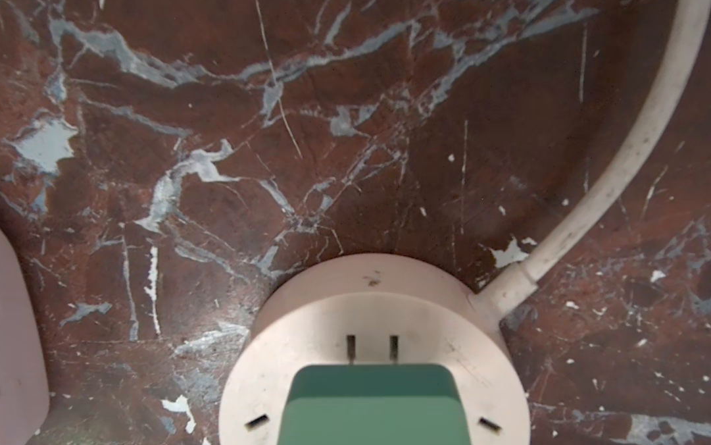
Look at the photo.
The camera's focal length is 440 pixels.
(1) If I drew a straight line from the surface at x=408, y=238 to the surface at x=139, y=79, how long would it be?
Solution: 97 millimeters
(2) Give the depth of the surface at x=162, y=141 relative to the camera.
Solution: 147 millimeters
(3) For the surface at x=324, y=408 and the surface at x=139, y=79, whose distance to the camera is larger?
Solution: the surface at x=139, y=79
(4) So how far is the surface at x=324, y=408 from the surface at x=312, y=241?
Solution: 67 millimeters
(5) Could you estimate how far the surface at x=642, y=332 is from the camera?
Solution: 156 millimeters
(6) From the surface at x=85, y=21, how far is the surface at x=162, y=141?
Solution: 38 millimeters
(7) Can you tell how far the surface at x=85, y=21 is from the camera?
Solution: 139 millimeters
